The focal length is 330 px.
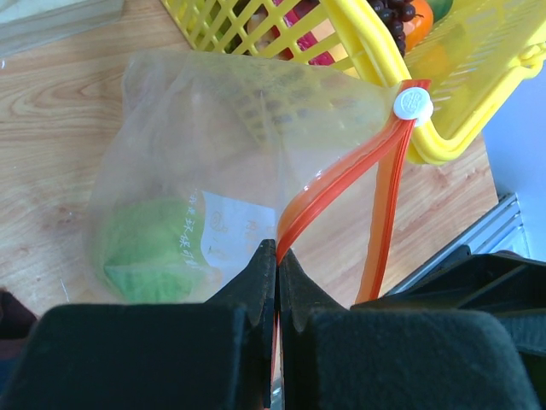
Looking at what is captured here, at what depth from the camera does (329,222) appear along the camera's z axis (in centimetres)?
45.2

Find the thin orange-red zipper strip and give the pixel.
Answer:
[341,184]

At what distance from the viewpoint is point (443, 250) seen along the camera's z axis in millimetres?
580

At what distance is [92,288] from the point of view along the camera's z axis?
310 mm

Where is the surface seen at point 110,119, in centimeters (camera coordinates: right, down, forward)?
(-16.2, -8.5, 31.8)

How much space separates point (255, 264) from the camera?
11.3 cm

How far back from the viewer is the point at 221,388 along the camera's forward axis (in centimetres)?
3.1

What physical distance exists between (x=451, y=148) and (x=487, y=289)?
8.7 centimetres

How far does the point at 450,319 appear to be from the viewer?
0.112 feet

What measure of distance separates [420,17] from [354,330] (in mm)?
486

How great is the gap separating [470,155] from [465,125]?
19.35 inches

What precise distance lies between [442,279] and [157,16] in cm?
35.7

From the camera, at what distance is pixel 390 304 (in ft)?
0.478

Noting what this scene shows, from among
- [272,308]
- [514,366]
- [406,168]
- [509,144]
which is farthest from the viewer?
[509,144]

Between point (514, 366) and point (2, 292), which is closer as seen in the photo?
point (514, 366)

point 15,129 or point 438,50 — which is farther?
point 438,50

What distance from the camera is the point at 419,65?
373 millimetres

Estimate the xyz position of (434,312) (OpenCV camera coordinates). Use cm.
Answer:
(1.7, 1.1, 3.5)

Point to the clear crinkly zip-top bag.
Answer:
(213, 162)
